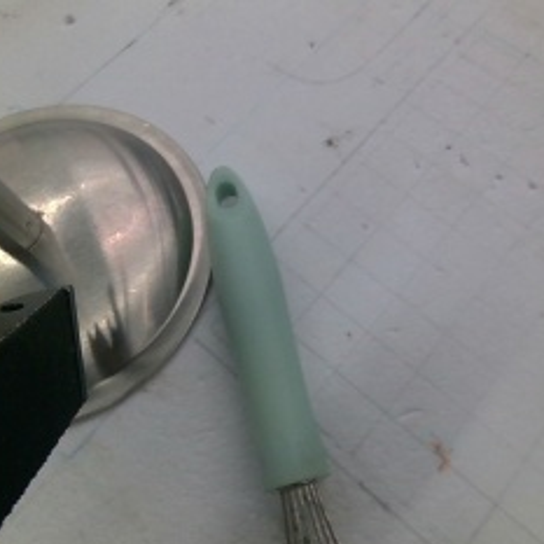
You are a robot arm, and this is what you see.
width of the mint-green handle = 2 centimeters
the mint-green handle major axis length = 12 centimeters
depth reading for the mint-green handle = 19 centimeters
